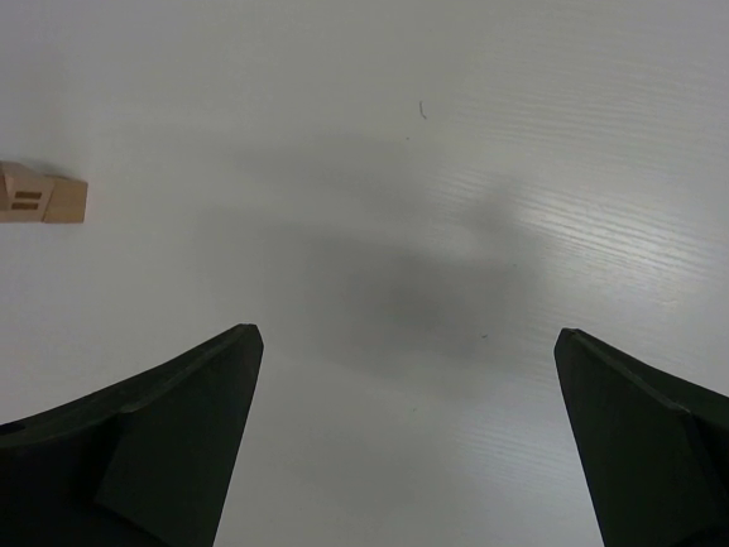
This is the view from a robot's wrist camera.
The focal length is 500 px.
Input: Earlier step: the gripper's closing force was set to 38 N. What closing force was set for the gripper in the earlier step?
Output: The closing force was set to 38 N.
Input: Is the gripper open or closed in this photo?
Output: The gripper is open.
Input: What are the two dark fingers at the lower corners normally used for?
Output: Grasping and holding objects.
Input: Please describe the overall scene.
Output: The photo shows a mostly bare, pale grey surface with soft shadows and a patch of reflected light on the right. Two dark gripper fingers enter from the lower left and lower right corners. A small tan, block-like object with two darker slots is partly visible at the left edge.
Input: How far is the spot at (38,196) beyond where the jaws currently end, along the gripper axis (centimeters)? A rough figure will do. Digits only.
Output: 16
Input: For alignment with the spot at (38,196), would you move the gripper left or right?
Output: left
